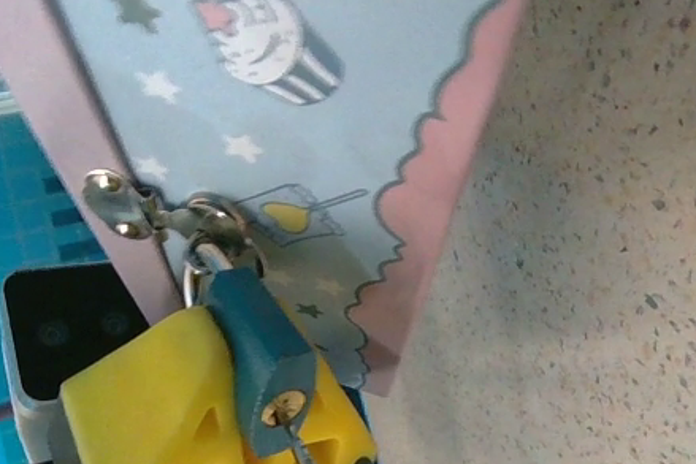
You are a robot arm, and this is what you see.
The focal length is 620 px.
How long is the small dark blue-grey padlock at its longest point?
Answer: Probably 2.8 cm.
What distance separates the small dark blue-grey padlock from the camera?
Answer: Looks like 9.6 cm.
